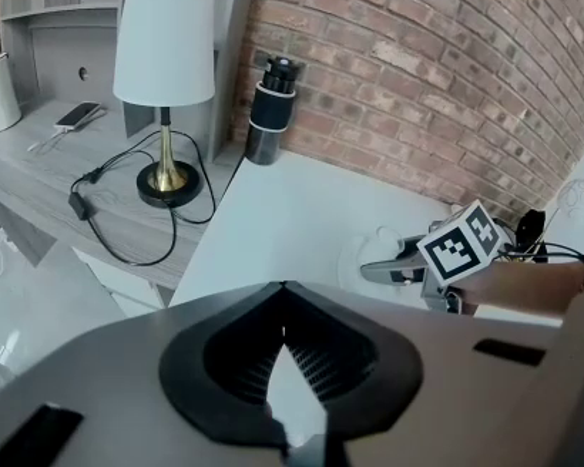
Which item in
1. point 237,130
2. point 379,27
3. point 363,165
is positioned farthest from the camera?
point 363,165

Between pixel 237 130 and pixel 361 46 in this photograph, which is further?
pixel 237 130

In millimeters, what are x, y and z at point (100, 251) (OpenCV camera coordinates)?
(-305, 46, 283)

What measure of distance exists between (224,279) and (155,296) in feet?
0.920

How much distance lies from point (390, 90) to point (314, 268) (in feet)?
1.541

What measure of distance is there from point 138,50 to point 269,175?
1.225 feet

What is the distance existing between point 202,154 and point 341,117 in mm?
384

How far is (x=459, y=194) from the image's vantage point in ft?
2.188

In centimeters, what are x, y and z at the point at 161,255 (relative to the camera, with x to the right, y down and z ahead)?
(-20.9, 4.4, 32.2)

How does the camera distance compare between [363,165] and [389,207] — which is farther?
[363,165]

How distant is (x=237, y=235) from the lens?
1.213 ft

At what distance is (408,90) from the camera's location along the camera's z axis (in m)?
0.433

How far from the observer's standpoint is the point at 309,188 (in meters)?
0.516

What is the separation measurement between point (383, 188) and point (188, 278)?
57.3 cm

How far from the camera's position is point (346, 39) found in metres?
0.357

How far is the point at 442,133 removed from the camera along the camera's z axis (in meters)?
0.508

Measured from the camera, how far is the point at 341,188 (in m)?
0.556

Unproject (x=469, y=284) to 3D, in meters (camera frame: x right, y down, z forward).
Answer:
(0.237, 0.080, 0.254)

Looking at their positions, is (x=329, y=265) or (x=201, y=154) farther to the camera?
(x=201, y=154)

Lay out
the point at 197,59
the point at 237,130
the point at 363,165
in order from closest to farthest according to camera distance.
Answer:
the point at 197,59 → the point at 237,130 → the point at 363,165

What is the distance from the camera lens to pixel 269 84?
36.1cm

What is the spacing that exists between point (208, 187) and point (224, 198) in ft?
0.216

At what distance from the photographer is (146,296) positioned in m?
0.486
